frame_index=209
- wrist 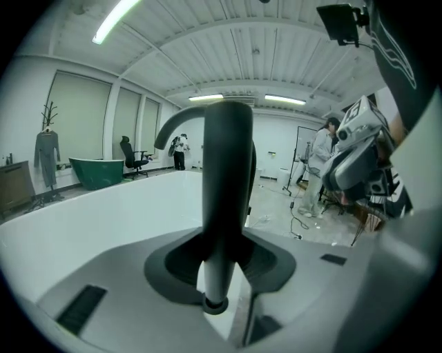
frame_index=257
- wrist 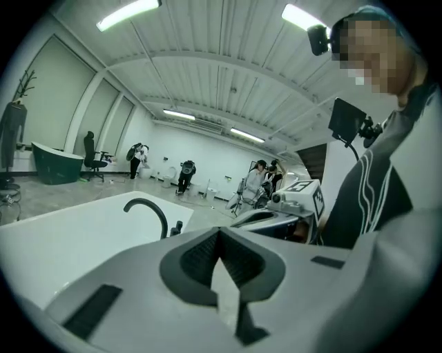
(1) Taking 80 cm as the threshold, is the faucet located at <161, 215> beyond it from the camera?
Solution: No.
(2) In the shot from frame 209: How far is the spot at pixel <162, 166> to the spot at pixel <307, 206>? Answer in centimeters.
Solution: 442 cm.
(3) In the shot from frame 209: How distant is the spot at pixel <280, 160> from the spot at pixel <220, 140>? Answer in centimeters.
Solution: 418 cm.
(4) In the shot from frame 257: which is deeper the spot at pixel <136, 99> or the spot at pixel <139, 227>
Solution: The spot at pixel <136, 99>.
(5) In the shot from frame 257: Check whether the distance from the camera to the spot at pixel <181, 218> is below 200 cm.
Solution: Yes.
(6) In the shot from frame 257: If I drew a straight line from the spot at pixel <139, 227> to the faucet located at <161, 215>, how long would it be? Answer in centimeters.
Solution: 88 cm.
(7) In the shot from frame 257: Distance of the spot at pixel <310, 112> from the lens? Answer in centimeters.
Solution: 157 cm.
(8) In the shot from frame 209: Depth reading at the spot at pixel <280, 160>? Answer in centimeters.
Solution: 357 cm.
